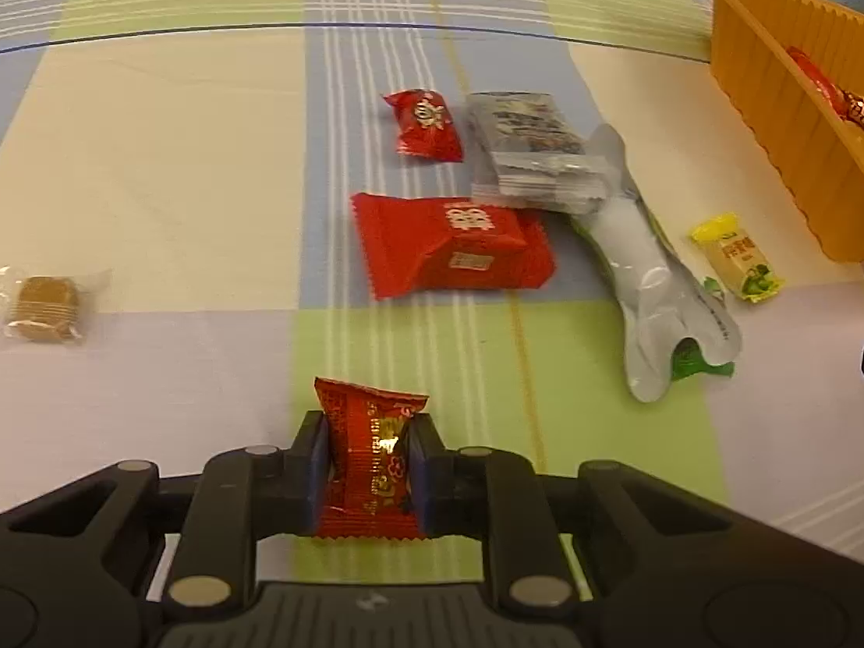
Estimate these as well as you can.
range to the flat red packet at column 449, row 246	0.19 m
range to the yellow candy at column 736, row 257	0.22 m
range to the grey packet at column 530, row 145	0.20 m
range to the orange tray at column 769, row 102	0.25 m
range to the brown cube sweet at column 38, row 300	0.18 m
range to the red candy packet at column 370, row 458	0.14 m
